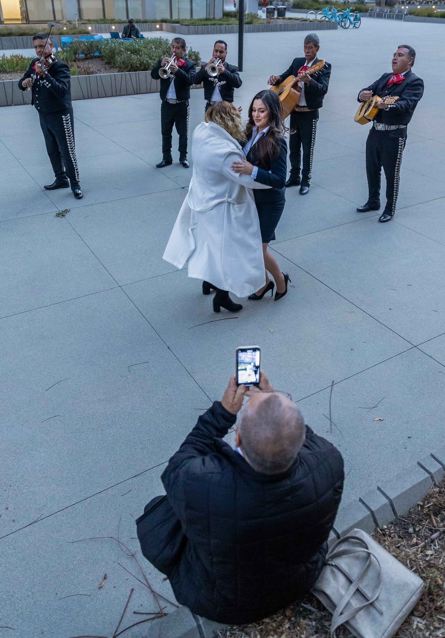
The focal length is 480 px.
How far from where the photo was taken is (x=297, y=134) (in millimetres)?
6340

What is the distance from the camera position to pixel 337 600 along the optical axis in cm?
201

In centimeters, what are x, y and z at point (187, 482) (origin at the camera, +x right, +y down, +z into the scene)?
(-12, 58, 171)

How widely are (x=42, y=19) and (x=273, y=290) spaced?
2715 centimetres

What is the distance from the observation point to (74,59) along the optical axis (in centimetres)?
1448

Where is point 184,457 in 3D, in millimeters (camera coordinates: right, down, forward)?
(-146, 535, 1848)

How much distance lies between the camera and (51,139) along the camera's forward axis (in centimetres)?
623

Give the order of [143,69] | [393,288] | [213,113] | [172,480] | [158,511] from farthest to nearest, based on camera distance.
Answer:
[143,69] → [393,288] → [213,113] → [158,511] → [172,480]

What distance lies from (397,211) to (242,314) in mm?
3009

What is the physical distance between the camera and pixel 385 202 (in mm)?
6277

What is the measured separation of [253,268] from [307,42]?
11.6 feet

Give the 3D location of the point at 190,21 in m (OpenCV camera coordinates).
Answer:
(-1.69, -15.76, 25.33)

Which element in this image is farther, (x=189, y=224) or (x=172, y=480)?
(x=189, y=224)

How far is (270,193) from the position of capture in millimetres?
3822

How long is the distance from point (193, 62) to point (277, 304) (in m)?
4.55

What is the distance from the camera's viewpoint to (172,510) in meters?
2.08

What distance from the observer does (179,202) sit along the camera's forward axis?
6.28 meters

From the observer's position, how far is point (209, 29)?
2406cm

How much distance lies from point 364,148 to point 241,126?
541 cm

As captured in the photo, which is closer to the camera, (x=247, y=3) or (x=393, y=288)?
(x=393, y=288)

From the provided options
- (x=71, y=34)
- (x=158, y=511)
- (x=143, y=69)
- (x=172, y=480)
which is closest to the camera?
(x=172, y=480)

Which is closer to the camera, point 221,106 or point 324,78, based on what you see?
point 221,106

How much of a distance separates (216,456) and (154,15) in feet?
99.1
